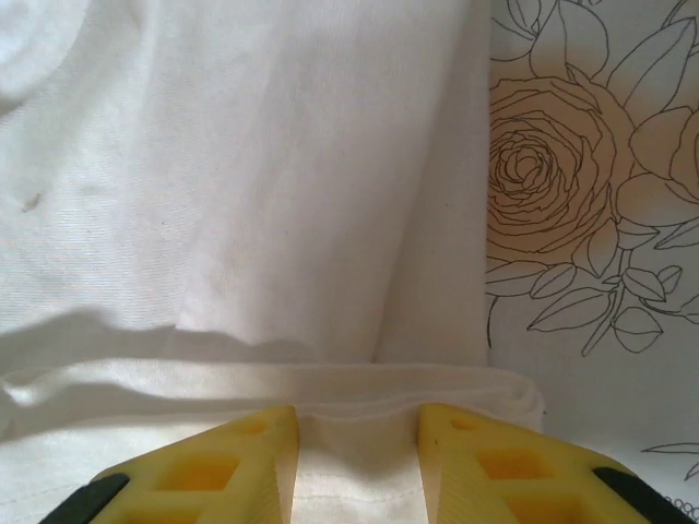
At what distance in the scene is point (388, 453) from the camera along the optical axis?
0.095 metres

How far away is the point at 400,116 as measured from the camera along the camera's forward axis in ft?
0.324

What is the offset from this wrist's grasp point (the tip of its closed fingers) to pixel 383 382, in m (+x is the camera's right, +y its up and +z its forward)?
(0.006, 0.008, 0.005)

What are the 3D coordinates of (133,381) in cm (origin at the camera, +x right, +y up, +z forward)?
(-5.6, -3.1, 10.8)

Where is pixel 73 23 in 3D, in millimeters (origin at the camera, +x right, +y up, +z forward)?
(-74, 63, 112)

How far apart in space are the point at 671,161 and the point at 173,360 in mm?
122

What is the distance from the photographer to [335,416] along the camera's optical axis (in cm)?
9.7

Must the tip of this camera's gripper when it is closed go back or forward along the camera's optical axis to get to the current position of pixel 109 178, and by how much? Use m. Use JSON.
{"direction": "forward", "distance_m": 0.019}

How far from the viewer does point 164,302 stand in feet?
0.365

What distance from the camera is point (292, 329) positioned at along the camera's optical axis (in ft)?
0.343

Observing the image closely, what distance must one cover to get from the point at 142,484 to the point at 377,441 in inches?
1.97

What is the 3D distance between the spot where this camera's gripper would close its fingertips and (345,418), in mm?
4

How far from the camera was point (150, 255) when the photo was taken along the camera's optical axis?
0.111 meters

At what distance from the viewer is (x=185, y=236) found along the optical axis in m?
0.110

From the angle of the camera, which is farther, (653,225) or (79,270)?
(79,270)

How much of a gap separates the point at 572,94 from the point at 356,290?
6.4cm

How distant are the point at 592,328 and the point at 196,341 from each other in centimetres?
9.4

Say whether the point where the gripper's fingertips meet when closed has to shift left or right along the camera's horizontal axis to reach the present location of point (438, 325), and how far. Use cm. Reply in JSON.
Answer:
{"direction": "right", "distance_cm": 1.9}

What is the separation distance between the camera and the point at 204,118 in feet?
0.353

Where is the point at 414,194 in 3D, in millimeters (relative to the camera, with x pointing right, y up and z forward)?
(14, 16, 100)

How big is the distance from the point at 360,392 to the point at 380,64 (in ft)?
0.251

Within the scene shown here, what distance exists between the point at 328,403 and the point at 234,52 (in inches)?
3.51

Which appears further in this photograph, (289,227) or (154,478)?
(289,227)

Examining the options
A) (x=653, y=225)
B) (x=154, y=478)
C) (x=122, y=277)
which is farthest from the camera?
(x=122, y=277)

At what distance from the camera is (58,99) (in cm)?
11.3

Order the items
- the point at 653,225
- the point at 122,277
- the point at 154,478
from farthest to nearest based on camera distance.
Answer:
the point at 122,277 → the point at 653,225 → the point at 154,478

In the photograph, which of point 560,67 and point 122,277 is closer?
point 560,67
